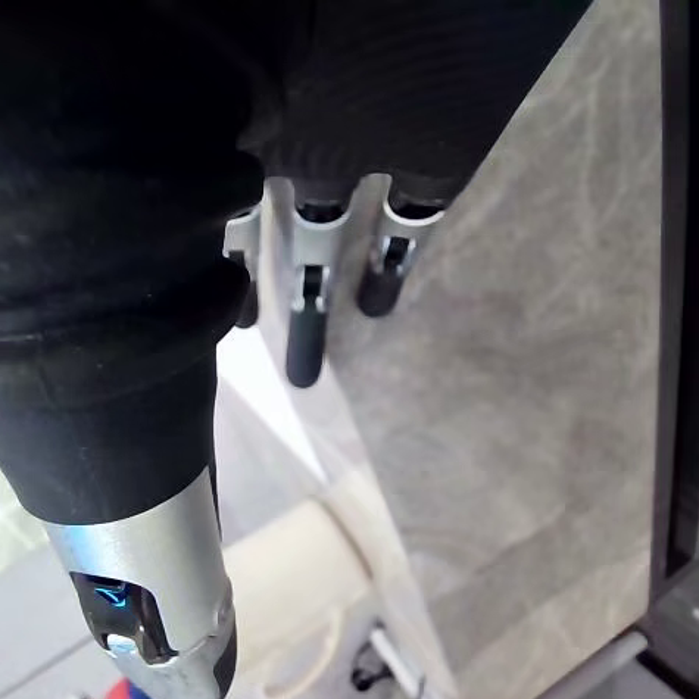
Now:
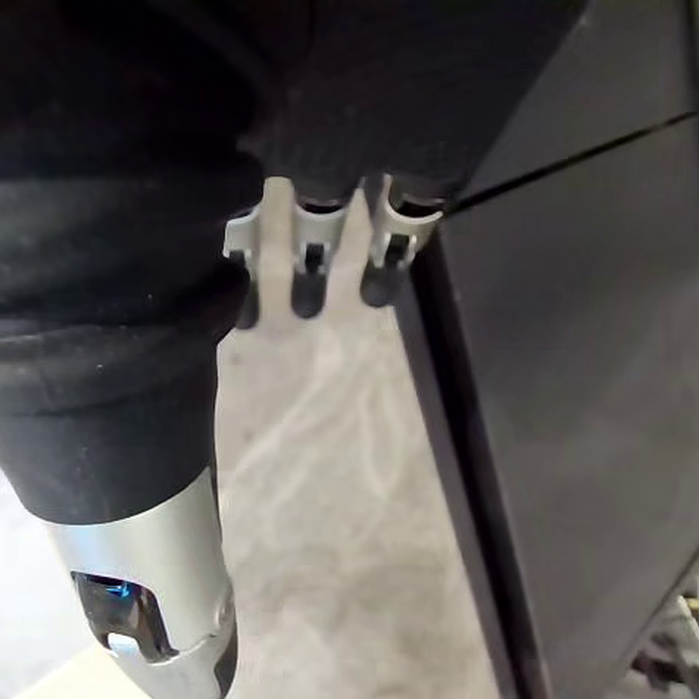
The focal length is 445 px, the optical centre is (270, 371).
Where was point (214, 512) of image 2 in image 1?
on the gripper
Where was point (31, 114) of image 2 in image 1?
on the gripper
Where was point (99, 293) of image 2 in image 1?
on the gripper
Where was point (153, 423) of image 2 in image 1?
on the gripper
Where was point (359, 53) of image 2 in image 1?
on the gripper
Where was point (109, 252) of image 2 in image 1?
on the gripper
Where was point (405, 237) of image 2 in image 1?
on the gripper
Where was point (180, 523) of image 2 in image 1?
on the gripper
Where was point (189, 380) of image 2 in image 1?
on the gripper
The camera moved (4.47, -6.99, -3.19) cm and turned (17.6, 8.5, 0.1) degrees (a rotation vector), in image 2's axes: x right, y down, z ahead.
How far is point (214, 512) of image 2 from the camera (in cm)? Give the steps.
Same point in image 1: it moves with the camera, so can't triangulate
Depth by eye ≈ 8.3 cm
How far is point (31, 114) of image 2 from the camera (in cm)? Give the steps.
Same point in image 1: it moves with the camera, so can't triangulate
Depth by eye ≈ 4.1 cm
